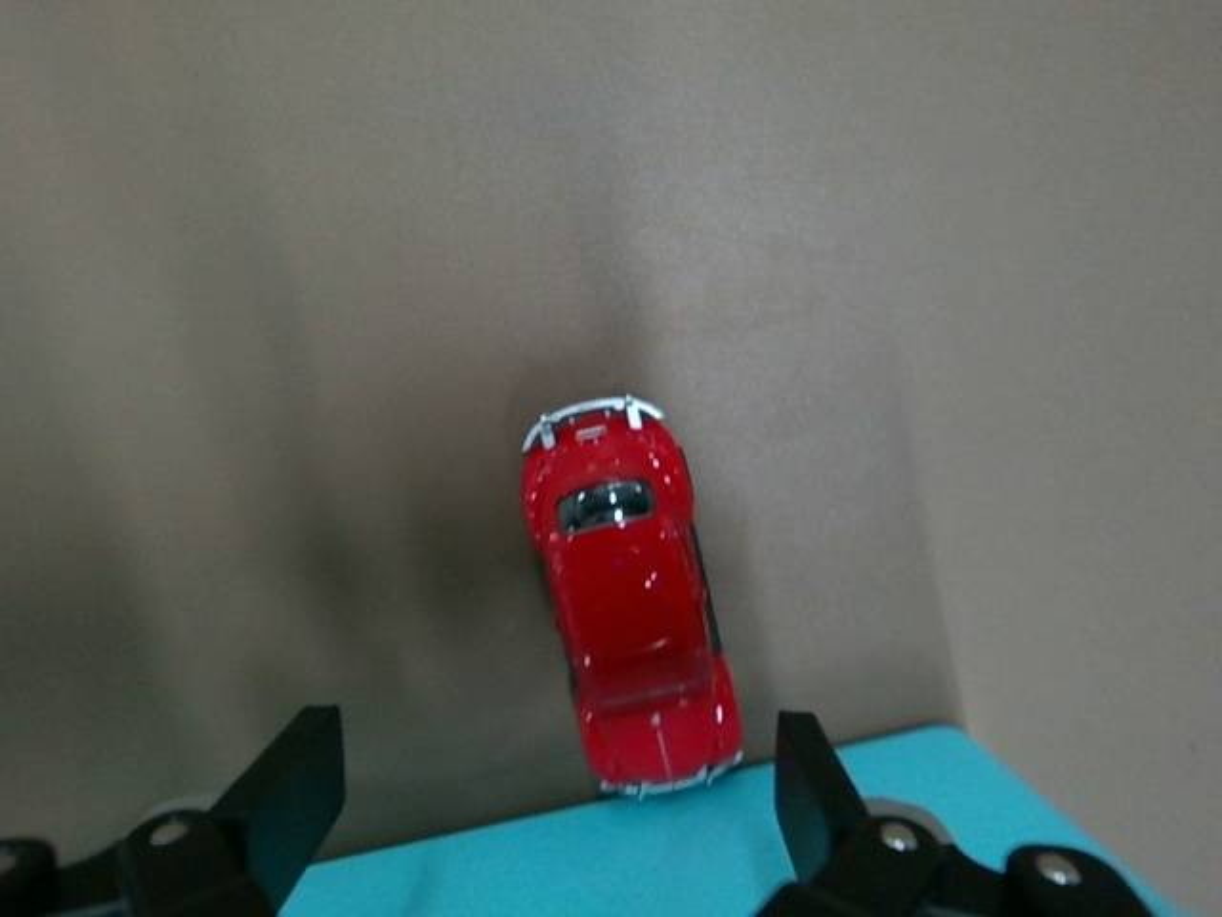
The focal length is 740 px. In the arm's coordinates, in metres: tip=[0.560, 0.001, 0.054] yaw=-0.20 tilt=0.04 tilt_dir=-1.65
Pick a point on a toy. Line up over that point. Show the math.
Toy: pixel (608, 507)
Going straight down, the gripper lands at: (572, 679)
Gap right in the image ~ 0.010 m
Gap up in the image ~ 0.045 m
Image right, in the arm's axes = (cos(yaw), sin(yaw)) = (cos(-0.20), sin(-0.20)) = (0.980, -0.199)
Image up, in the arm's axes = (-sin(yaw), cos(yaw)) = (0.199, 0.980)
Move = gap right * image right + gap up * image up = 0.010 * (0.980, -0.199) + 0.045 * (0.199, 0.980) = (0.019, 0.042) m
Target = tip + move = (0.560, 0.001) + (0.019, 0.042) = (0.579, 0.043) m
Distance to move = sqrt(0.019**2 + 0.042**2) = 0.046 m
Already lined up (within 0.02 m)? 0.046 >= 0.02, so no
